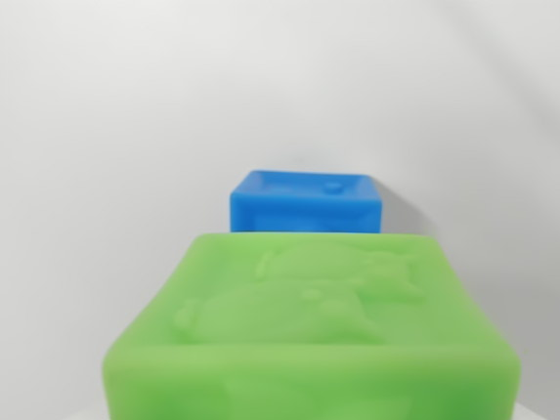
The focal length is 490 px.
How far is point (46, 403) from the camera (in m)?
0.247
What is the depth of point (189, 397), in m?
0.069
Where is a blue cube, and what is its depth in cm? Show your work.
Position in the image: (272, 200)
Endpoints: (231, 200), (381, 202)
Span in the image = √((381 − 231)² + (202 − 200)²) = 150 px
Actual span ≈ 5.3 cm
Distance = focal length × actual span ÷ span in the image = 490 × 5.3 ÷ 150 = 17.3 cm
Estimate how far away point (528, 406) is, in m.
0.251
